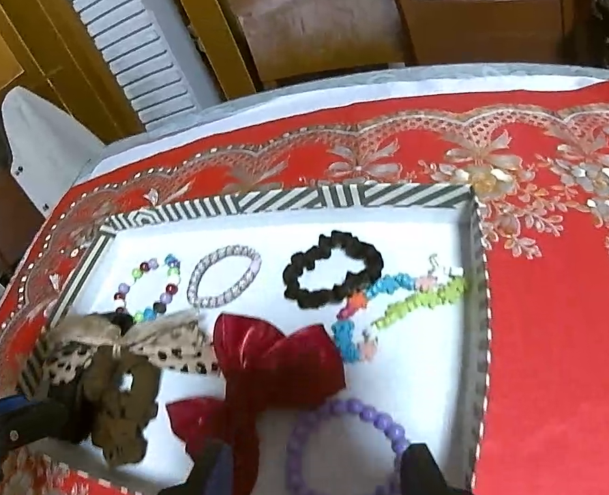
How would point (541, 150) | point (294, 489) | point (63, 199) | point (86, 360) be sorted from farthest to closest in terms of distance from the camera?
1. point (63, 199)
2. point (541, 150)
3. point (86, 360)
4. point (294, 489)

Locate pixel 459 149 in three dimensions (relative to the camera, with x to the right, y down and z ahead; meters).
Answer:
(0.140, -0.096, 0.363)

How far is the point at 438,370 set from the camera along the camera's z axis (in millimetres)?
221

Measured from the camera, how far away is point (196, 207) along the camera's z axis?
0.350 meters

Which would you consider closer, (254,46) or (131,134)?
(254,46)

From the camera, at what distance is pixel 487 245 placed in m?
0.276

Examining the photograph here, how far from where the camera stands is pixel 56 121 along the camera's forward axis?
843 mm

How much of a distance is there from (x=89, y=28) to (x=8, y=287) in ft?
2.697

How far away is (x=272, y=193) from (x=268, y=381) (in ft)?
0.492

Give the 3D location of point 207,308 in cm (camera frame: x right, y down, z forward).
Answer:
(-7.3, 4.4, 30.5)

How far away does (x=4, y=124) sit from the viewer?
2.557 ft

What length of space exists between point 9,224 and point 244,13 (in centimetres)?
80.9

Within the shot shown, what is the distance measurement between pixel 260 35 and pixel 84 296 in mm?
779

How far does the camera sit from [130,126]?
1.154m

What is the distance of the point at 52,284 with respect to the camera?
413mm

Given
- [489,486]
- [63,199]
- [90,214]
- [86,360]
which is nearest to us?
[489,486]

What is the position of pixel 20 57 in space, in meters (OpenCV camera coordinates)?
(-0.753, -0.573, 0.861)

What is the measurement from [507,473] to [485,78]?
1.468ft

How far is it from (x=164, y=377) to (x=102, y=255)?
0.539ft

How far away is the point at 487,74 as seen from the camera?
1.530ft

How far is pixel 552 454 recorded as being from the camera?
169mm

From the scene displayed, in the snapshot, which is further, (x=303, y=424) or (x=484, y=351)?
(x=303, y=424)

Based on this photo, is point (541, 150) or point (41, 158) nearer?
point (541, 150)
